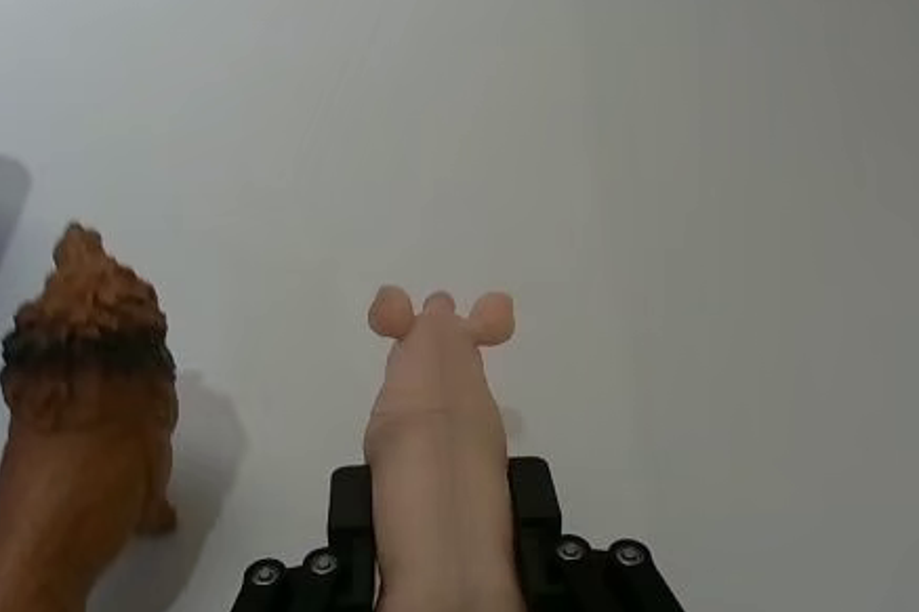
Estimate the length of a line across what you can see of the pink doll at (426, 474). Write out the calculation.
Actual size ≈ 2.5 cm
Edges: (373, 476), (506, 473)
Size in pixels = √((506 - 373)² + (476 - 473)²) = 133 px
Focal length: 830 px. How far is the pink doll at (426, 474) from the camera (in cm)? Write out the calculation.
Depth = focal length × actual size / size in pixels = 830 × 2.5 / 133 = 15.6 cm
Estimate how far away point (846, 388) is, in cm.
23.8
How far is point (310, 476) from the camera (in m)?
0.211
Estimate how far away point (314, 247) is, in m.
0.253
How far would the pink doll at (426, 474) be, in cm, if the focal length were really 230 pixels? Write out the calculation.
Depth = focal length × actual size / size in pixels = 230 × 2.5 / 133 = 4.3 cm
